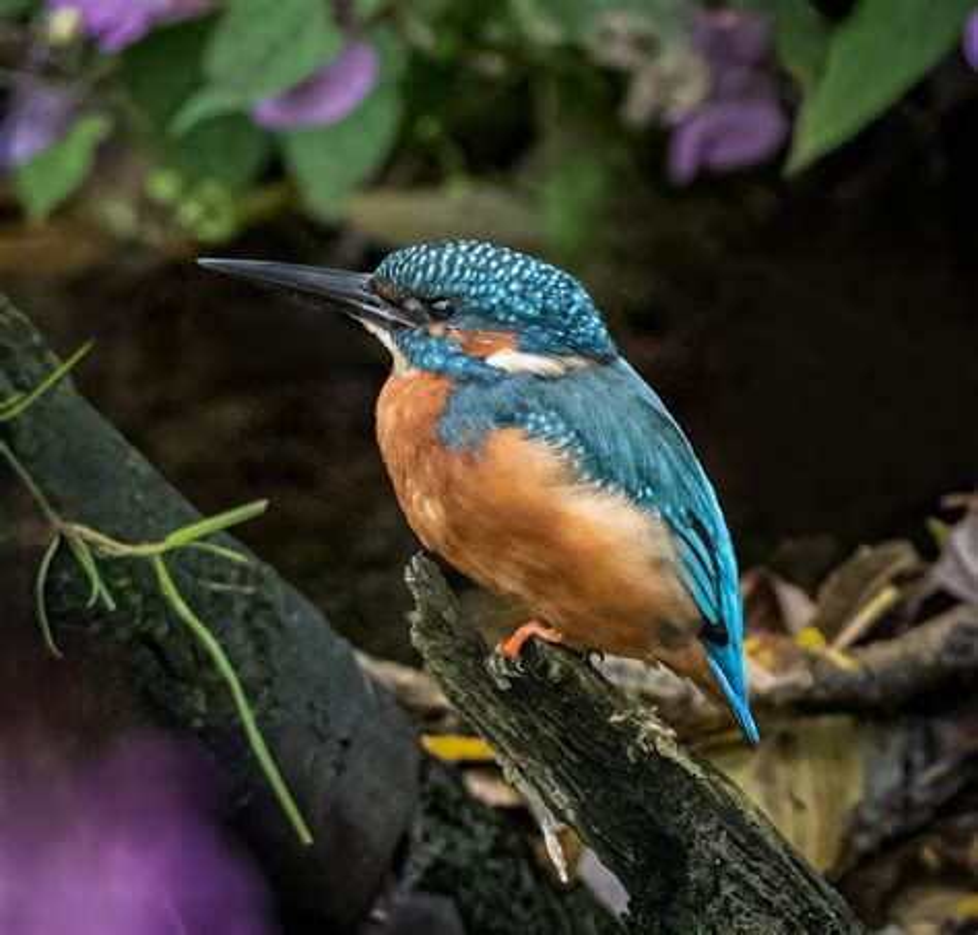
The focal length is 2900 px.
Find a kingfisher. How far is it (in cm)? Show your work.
Pixel: (541, 455)
Edge pixels: (376, 269), (756, 739)
Span in pixels = √((756 - 376)² + (739 - 269)²) = 604 px
Real span ≈ 13.6 cm
Depth = focal length × real span / span in pixels = 2900 × 13.6 / 604 = 65.3 cm
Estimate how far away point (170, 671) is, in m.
0.744
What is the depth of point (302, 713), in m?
0.762
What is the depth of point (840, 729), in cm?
88.7
